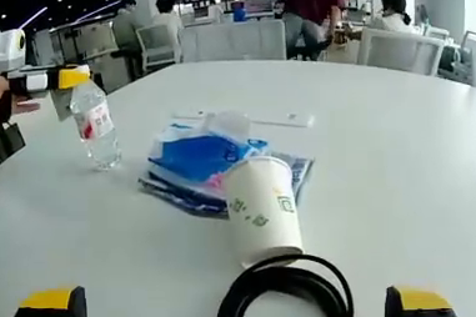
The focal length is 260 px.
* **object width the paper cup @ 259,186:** 5.7 cm
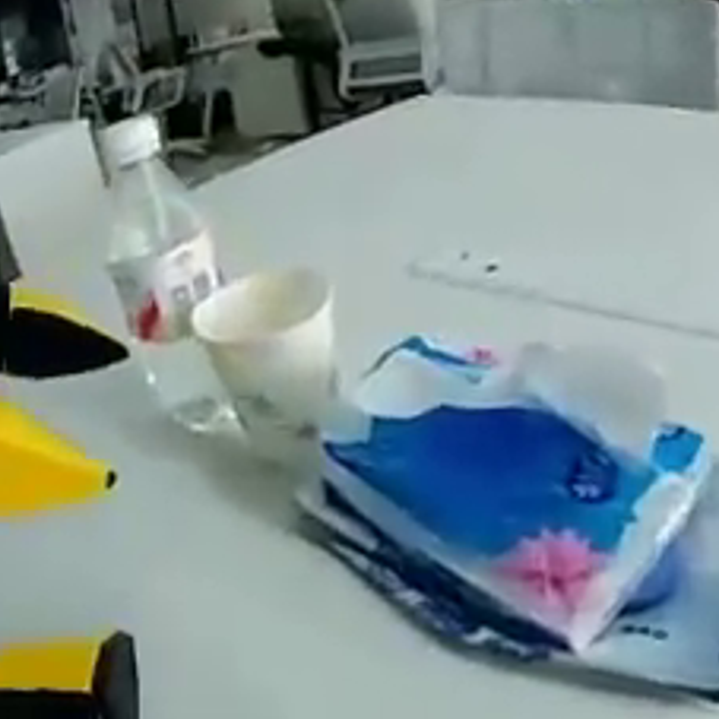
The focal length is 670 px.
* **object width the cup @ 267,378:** 5.7 cm
